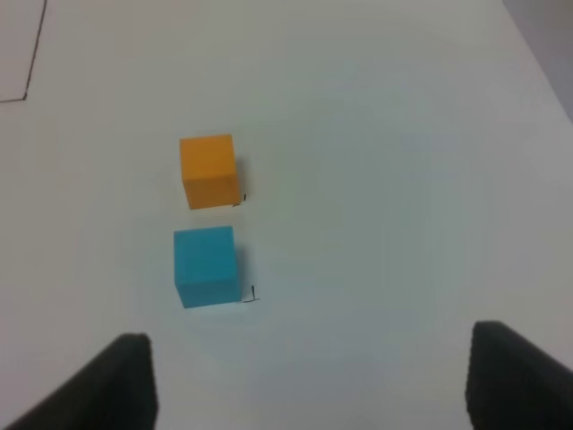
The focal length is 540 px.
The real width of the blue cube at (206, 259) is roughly 40 millimetres.
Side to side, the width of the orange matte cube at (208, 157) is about 39 millimetres.
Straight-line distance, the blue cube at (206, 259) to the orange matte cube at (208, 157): 88 millimetres.
